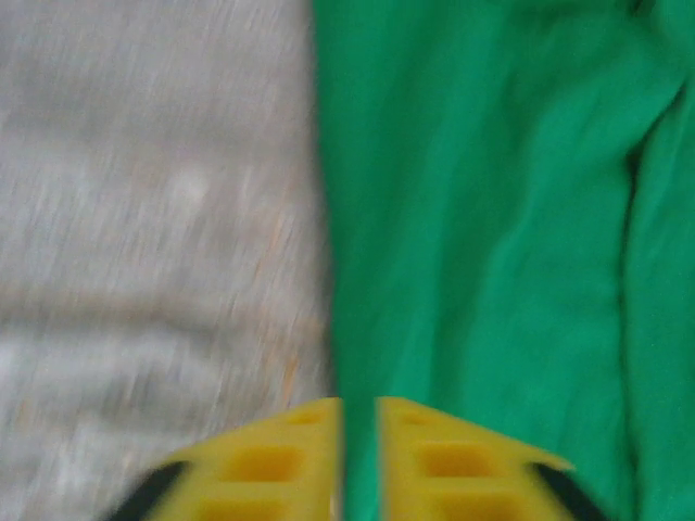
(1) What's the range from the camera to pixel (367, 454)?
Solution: Around 13.8 cm.
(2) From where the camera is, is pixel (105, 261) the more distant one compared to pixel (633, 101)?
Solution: nope
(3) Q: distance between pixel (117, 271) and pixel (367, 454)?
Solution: About 9.5 cm, straight-line.
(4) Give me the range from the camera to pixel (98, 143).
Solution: Its depth is about 12.0 cm.
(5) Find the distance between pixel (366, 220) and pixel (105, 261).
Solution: Roughly 7.8 cm.
